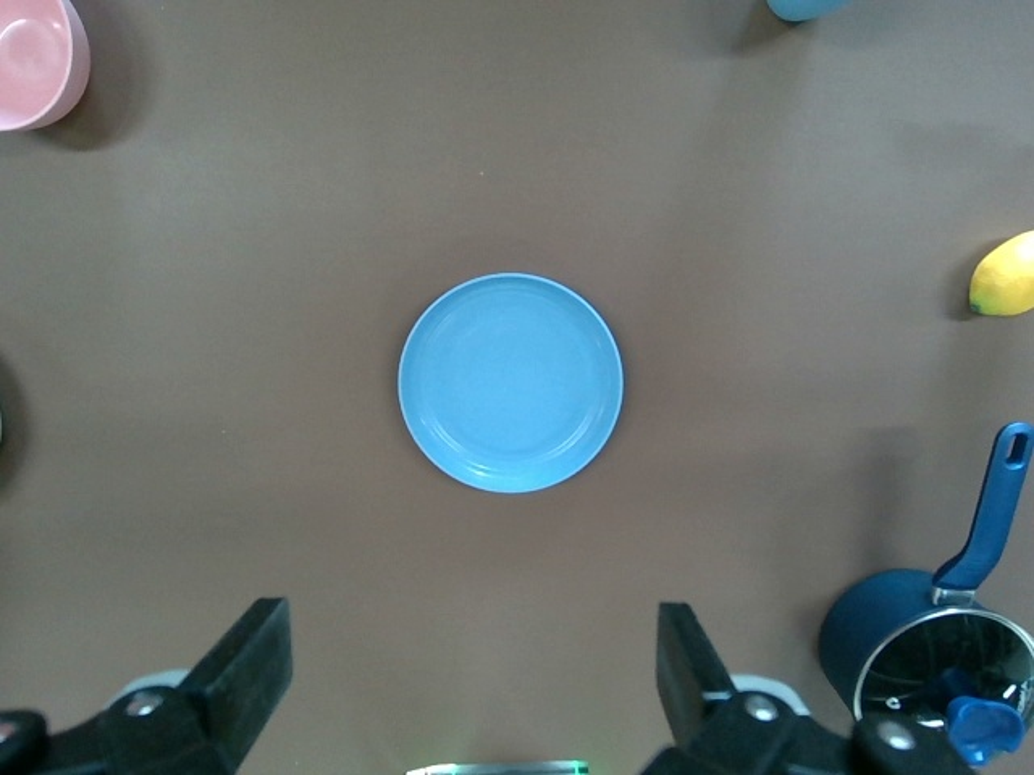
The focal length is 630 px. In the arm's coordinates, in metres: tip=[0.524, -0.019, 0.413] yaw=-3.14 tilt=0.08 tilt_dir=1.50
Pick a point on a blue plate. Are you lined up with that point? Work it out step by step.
Blue plate: at (511, 383)
Going straight down, the gripper lands at: (507, 368)
Offset right in the picture ~ 0.004 m
Offset up in the picture ~ -0.014 m
Picture right, in the arm's axes = (cos(yaw), sin(yaw)) = (cos(-3.14), sin(-3.14)) = (-1.000, -0.002)
Picture up, in the arm's axes = (-sin(yaw), cos(yaw)) = (0.002, -1.000)
Move = offset right * picture right + offset up * picture up = 0.004 * (-1.000, -0.002) + (-0.014) * (0.002, -1.000) = (-0.004, 0.014) m
New position = tip + move = (0.524, -0.019) + (-0.004, 0.014) = (0.520, -0.005) m
Distance to move = sqrt((-0.004)**2 + 0.014**2) = 0.015 m
Lined up (within 0.02 m)? 0.015 < 0.02, so yes
